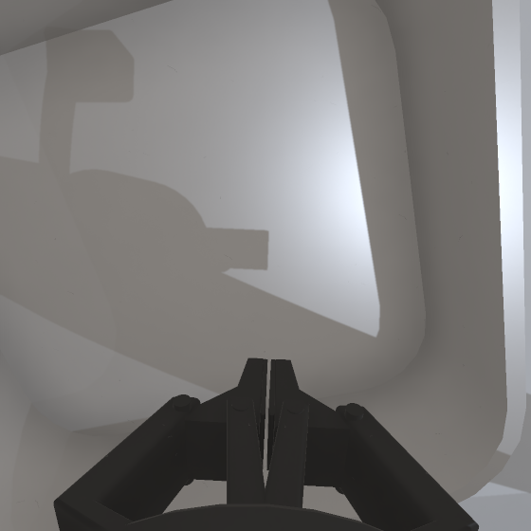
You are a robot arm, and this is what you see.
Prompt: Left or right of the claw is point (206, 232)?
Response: Left

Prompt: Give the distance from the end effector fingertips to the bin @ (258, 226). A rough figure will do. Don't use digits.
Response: One hundred seventeen millimetres

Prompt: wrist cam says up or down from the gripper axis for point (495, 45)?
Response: Up

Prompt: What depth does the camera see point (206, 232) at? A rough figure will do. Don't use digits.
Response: Two hundred eighteen millimetres

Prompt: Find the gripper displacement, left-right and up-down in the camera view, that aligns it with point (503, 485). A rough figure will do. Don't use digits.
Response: One hundred eighty-five millimetres right; one hundred eighty-two millimetres down

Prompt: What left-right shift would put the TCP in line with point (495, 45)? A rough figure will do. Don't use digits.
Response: Sixty-seven millimetres right

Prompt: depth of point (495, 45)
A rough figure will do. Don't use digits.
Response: One hundred six millimetres

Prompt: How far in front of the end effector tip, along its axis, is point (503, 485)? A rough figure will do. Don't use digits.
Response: One hundred thirteen millimetres

